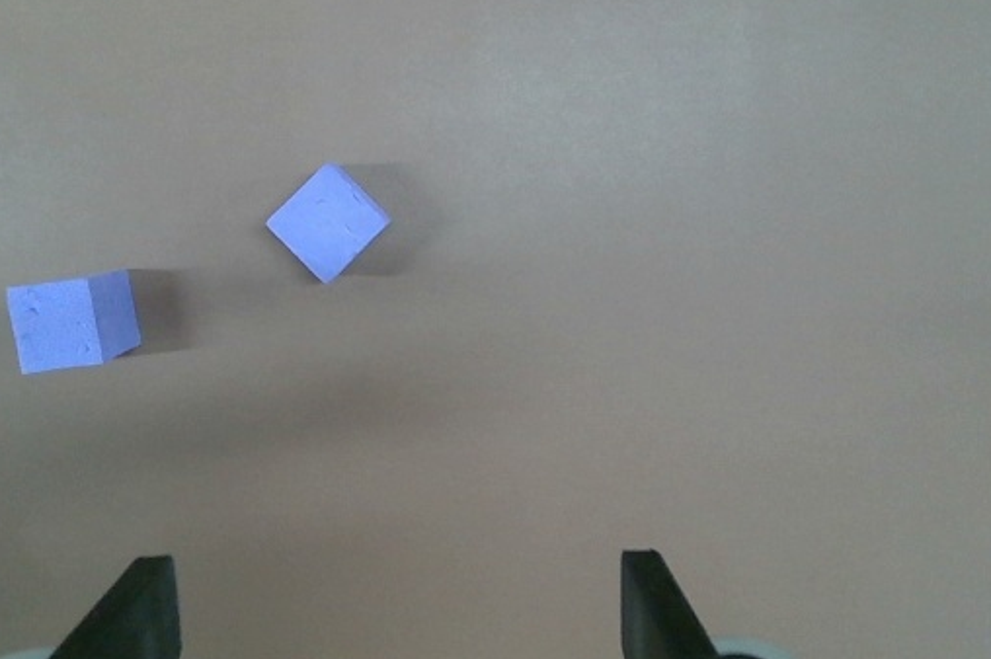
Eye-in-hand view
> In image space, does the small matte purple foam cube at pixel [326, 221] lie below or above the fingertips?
above
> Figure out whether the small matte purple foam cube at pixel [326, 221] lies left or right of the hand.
left
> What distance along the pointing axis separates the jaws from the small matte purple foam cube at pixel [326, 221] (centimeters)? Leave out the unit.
35.2
